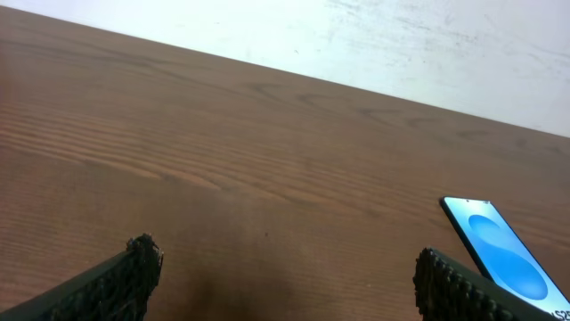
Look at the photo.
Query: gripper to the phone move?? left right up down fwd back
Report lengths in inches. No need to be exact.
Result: Right 9 inches, then down 6 inches, then forward 6 inches.
